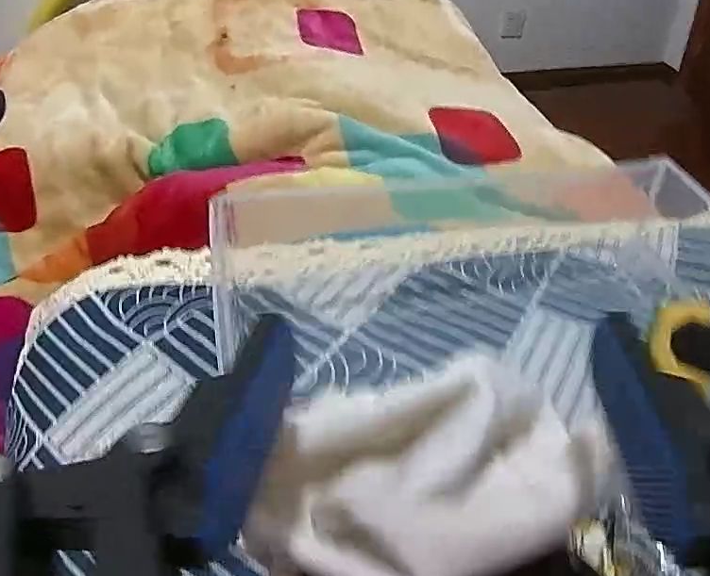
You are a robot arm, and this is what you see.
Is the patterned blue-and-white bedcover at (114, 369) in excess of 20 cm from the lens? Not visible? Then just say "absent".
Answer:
yes
